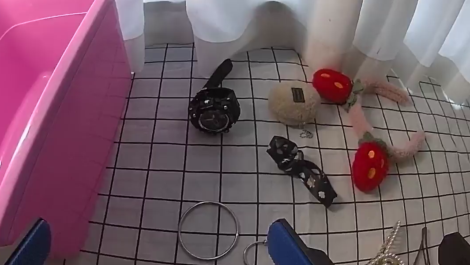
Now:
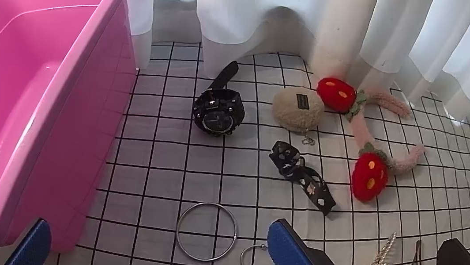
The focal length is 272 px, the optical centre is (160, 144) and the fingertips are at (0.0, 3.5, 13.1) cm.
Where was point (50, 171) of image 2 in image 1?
[50, 178]
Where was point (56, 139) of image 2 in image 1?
[54, 146]
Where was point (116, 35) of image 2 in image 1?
[108, 40]
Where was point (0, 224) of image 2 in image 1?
[1, 229]
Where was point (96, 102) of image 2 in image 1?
[92, 107]
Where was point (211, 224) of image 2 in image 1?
[213, 222]
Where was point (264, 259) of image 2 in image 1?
[266, 255]
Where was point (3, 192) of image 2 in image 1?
[4, 197]
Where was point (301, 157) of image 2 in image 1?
[299, 150]
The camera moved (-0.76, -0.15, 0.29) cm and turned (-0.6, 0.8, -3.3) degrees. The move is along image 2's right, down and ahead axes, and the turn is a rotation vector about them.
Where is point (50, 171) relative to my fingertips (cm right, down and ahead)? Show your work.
Same point in image 1: (50, 178)
Lens distortion: small
Without the rotation = (50, 178) rotated by (0.6, -0.8, 3.3) degrees = (44, 169)
Disparity in x = 44 − 50 = -6 px, too small to triangulate
Estimated depth ≈ 21.3 cm
Right of the camera ≈ -9.2 cm
Down from the camera ≈ 2.2 cm
From the fingertips = (right, down, depth) − fingertips = (-9.2, 2.2, 21.3) − (0.0, 3.5, 13.1) = (-9.2, -1.3, 8.2) cm
Between the fingers? no
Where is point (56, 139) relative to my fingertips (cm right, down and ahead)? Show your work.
Same point in image 1: (54, 146)
Lens distortion: small
Without the rotation = (54, 146) rotated by (0.6, -0.8, 3.3) degrees = (50, 137)
Disparity in x = 50 − 56 = -6 px, too small to triangulate
Estimated depth ≈ 20.9 cm
Right of the camera ≈ -8.5 cm
Down from the camera ≈ -0.4 cm
From the fingertips = (right, down, depth) − fingertips = (-8.5, -0.4, 20.9) − (0.0, 3.5, 13.1) = (-8.5, -3.9, 7.8) cm
Between the fingers? no
